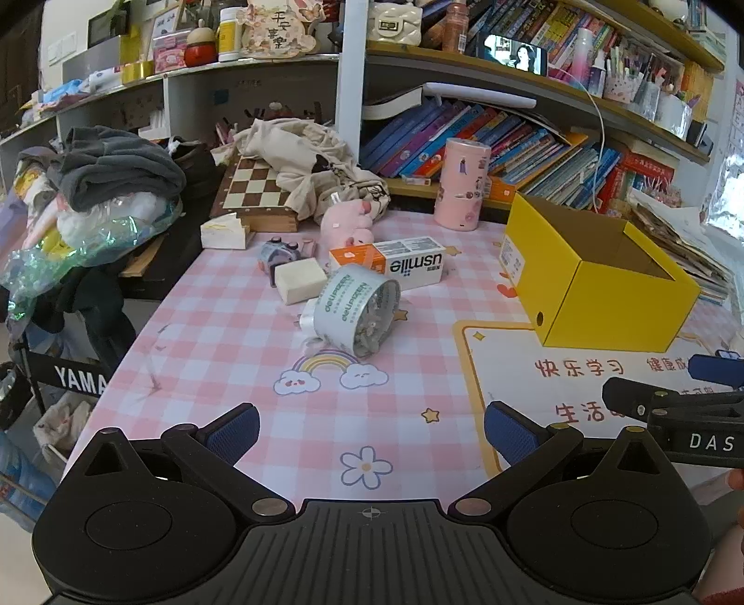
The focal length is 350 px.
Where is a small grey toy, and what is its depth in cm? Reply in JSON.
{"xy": [279, 254], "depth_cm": 42.6}
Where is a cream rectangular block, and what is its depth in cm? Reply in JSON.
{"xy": [300, 280], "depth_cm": 39.1}
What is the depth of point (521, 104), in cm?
51.8
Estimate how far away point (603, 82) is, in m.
0.478
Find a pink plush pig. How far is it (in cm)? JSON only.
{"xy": [349, 224], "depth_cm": 45.1}
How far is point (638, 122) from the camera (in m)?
0.500
